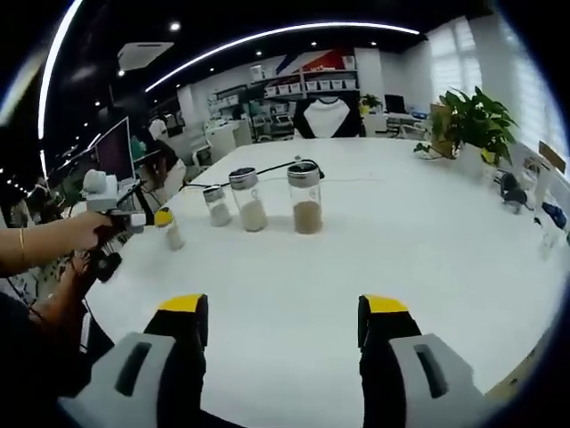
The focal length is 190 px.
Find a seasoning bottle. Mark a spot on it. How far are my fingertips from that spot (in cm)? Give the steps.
Where the fingertips would meet: at (298, 290), depth: about 12.8 cm
Seasoning bottle: at (244, 180), depth: about 33.0 cm
Forward = object depth - fingertip depth = 33.0 - 12.8 = 20.2 cm
Right of the fingertips: about -8.0 cm
Down from the fingertips: about -11.5 cm
Total distance = sqrt(forward^2 + right^2 + down^2) = sqrt(20.2^2 + (-8.0)^2 + (-11.5)^2) = 24.6 cm
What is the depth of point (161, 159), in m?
1.696
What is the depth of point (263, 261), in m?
0.315
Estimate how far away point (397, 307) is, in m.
0.079
